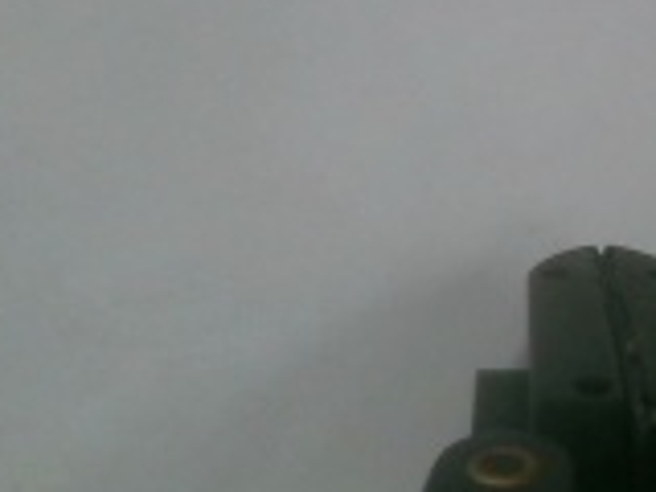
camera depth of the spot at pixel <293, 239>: 11.4 centimeters
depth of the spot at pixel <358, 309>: 11.0 centimeters
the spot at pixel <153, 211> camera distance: 11.5 centimeters
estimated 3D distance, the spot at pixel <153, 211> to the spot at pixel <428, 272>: 3.4 centimeters
